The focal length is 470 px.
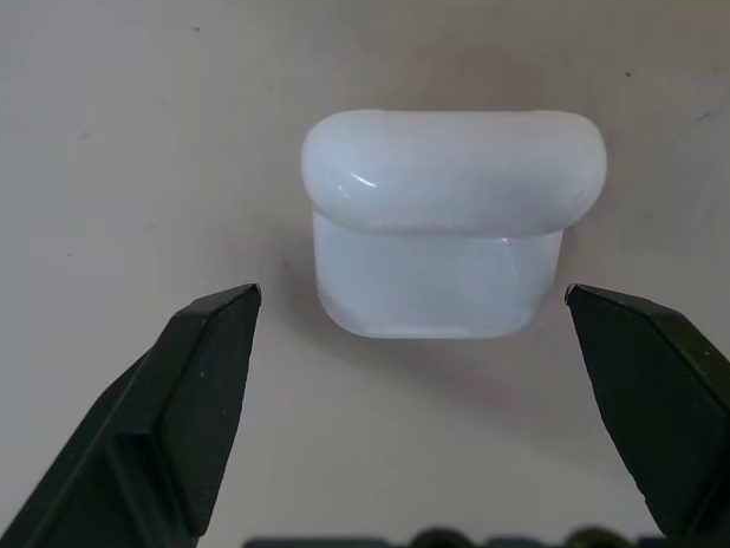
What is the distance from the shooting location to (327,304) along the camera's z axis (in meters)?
0.102

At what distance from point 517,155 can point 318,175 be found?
32mm

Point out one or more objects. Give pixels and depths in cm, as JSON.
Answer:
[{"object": "white case", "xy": [447, 222], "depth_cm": 7.7}]

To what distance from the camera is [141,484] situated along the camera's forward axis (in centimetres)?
6.2

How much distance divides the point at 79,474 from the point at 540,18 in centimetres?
10.2

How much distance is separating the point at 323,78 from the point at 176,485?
0.074 m

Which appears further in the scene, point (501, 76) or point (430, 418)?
point (430, 418)

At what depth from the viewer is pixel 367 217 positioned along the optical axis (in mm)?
78

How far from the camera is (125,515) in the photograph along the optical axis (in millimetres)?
60

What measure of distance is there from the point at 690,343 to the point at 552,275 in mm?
28

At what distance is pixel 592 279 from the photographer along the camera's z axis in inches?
4.11

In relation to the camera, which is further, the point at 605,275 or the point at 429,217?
the point at 605,275

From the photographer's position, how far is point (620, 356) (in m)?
0.081

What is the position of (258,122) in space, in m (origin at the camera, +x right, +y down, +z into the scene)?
(-0.022, -0.031, 0.094)

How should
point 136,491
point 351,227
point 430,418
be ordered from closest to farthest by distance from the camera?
point 136,491 → point 351,227 → point 430,418

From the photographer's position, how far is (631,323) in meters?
0.078

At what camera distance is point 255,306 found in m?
0.100

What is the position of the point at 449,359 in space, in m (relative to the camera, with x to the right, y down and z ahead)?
(0.020, 0.021, 0.112)
